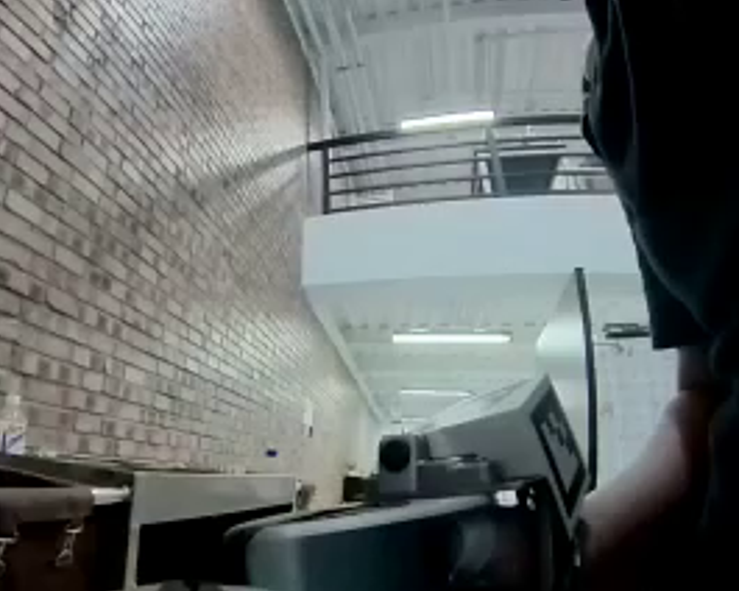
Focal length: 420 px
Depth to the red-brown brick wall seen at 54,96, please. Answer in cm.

90.9 cm.

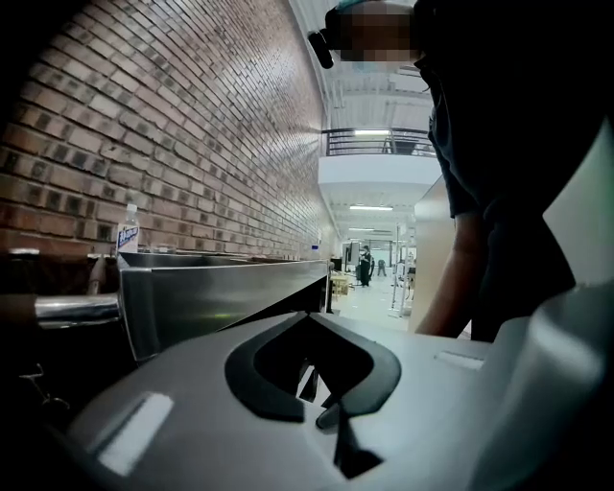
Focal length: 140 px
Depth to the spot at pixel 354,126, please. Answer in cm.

361.1 cm.

